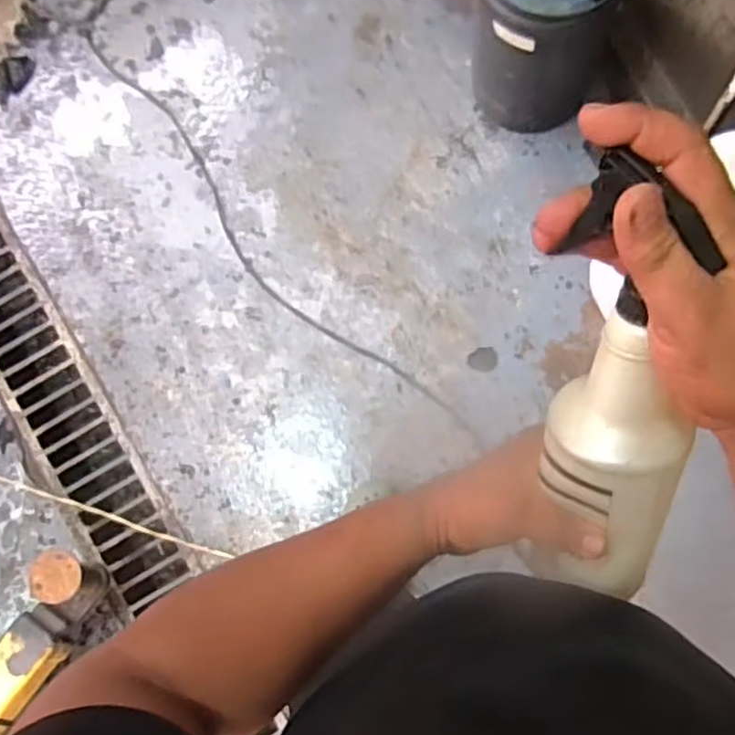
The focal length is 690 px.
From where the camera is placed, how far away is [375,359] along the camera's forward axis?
1.616m

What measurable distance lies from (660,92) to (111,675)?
5.664ft

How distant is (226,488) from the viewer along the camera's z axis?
1.548 m

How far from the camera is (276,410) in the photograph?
1599mm

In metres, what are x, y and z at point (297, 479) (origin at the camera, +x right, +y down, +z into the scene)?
(-0.157, 0.273, 1.561)

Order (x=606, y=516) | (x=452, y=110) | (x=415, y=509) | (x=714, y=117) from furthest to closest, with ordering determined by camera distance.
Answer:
(x=452, y=110)
(x=714, y=117)
(x=415, y=509)
(x=606, y=516)

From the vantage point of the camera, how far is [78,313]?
1.707 metres

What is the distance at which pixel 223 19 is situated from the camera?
1.865 meters

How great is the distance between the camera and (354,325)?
1.642 meters

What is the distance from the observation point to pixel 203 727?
37.3cm

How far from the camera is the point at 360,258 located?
1.676 metres

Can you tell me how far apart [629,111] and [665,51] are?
1512mm

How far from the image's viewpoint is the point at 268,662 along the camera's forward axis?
39.1 centimetres

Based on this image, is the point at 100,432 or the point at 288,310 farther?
the point at 100,432

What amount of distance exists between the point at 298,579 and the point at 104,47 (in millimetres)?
1776

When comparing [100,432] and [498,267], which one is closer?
[498,267]

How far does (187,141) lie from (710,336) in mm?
1662

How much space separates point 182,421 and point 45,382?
382 millimetres

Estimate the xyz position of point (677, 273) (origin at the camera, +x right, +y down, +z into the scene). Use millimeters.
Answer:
(135, -36, 304)

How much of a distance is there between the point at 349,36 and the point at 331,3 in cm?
9.5

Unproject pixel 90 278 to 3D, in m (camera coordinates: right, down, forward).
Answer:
(-0.621, -0.164, 1.726)

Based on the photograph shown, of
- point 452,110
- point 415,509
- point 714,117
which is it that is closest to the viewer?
point 415,509
